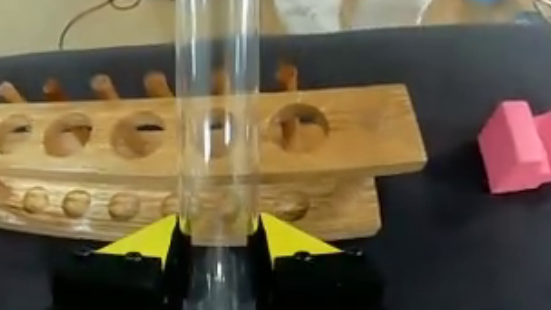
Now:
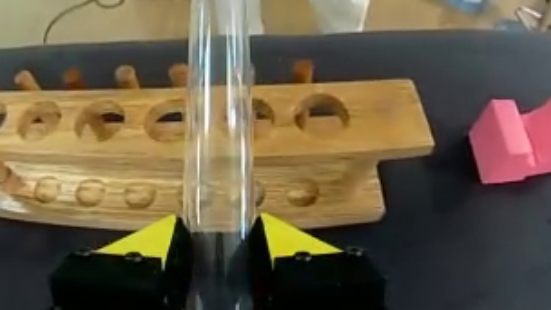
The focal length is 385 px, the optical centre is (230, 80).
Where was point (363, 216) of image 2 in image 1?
[358, 231]
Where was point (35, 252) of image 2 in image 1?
[25, 263]
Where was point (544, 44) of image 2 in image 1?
out of view
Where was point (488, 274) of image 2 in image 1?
[495, 292]
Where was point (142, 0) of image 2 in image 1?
[157, 1]
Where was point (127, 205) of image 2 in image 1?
[111, 217]
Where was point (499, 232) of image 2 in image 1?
[509, 246]
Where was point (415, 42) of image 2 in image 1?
[423, 39]
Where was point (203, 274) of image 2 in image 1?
moved
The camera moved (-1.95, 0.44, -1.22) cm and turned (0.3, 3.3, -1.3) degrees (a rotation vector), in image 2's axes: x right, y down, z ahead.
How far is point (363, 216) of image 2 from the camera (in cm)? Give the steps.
In image 1: (358, 231)
Lens distortion: too large to triangulate
Depth by eye ≈ 19.2 cm
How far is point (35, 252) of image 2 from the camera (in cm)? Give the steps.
In image 1: (25, 263)
Lens distortion: too large to triangulate
Depth by eye ≈ 19.1 cm
